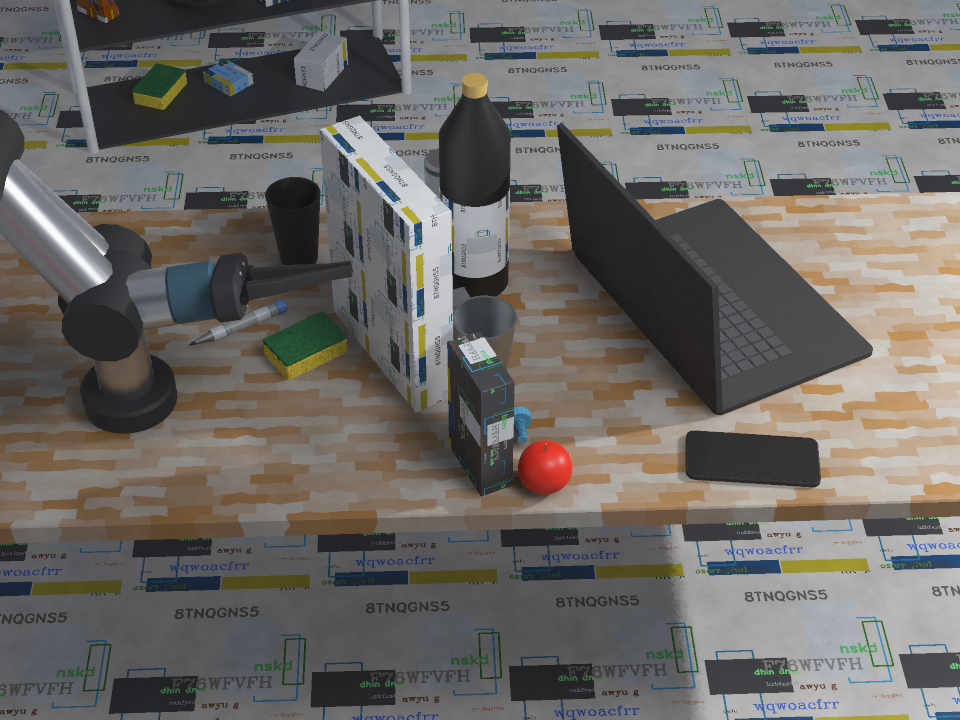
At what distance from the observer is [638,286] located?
202.6 centimetres

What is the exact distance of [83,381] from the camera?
197.4 cm

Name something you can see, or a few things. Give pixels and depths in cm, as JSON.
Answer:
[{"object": "marker", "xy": [243, 324], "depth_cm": 208.1}, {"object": "box", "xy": [480, 413], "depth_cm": 179.3}]

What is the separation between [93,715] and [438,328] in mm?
941

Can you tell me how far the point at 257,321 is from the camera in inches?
82.32

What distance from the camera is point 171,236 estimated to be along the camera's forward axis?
2.227 m

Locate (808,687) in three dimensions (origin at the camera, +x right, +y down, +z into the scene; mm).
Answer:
(497, 495, 2486)

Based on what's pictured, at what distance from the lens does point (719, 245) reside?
219.5 cm

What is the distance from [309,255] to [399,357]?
0.897 ft

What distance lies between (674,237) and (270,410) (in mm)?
602

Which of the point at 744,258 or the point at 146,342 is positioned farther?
the point at 744,258

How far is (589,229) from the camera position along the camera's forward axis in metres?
2.098

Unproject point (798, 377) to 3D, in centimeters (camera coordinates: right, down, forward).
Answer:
(39.0, 2.1, 201.2)

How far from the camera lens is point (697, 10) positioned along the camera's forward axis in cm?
387.5

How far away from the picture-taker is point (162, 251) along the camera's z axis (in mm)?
2204

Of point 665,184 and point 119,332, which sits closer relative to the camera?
point 119,332

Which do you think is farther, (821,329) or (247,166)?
(247,166)

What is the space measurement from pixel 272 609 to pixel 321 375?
2.256 ft
